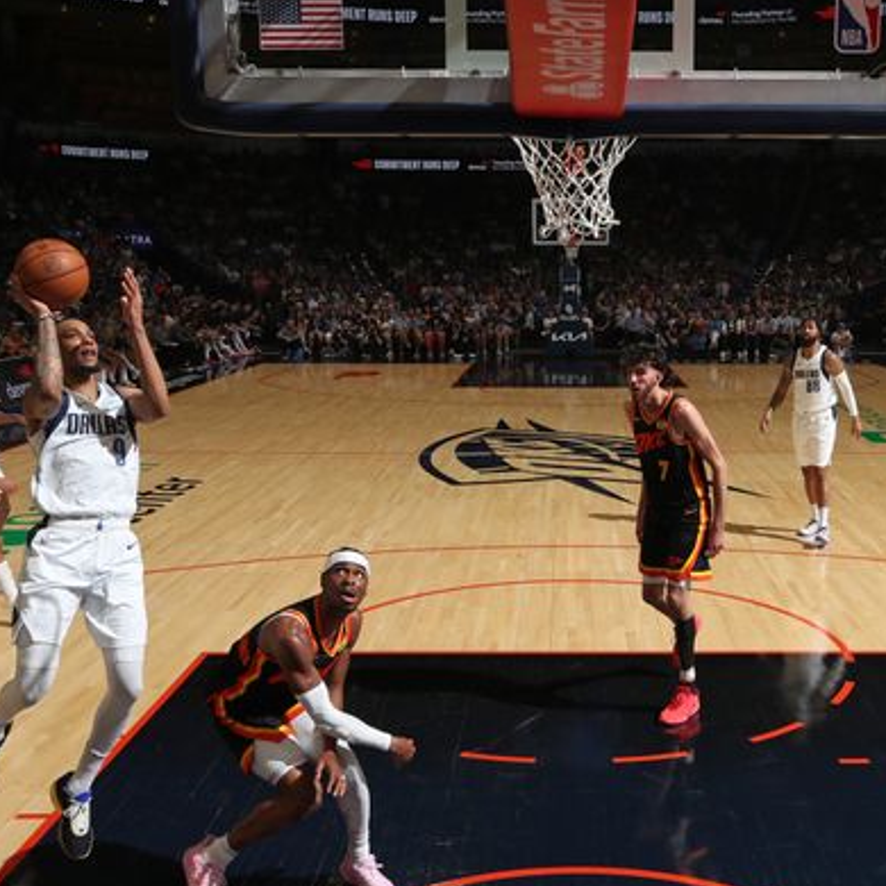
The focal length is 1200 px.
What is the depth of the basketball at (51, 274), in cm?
400.8
